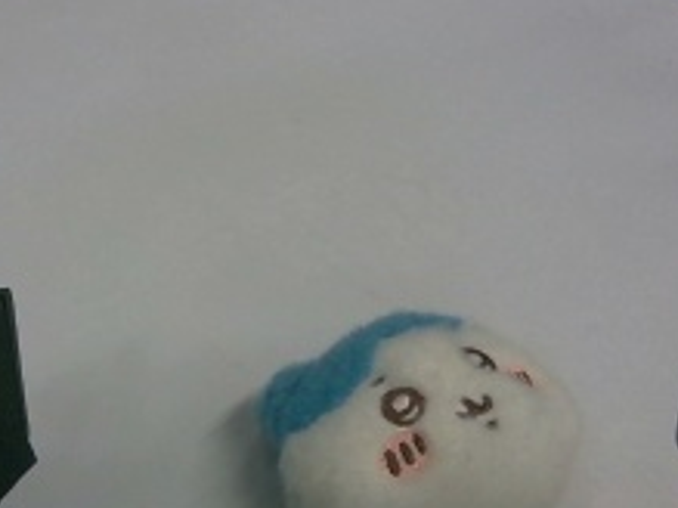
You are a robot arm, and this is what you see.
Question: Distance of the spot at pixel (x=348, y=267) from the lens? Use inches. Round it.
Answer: About 8 inches from the camera.

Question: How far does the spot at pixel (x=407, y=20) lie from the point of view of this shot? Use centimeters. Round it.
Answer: Maybe 33 centimeters.

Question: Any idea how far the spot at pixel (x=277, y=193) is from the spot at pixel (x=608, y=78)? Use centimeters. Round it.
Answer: About 19 centimeters apart.

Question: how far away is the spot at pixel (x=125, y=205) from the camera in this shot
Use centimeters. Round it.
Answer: Approximately 19 centimeters.

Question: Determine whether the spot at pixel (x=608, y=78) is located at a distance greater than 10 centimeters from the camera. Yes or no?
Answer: Yes.

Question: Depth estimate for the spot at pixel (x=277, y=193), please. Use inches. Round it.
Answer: I'd say 8 inches.

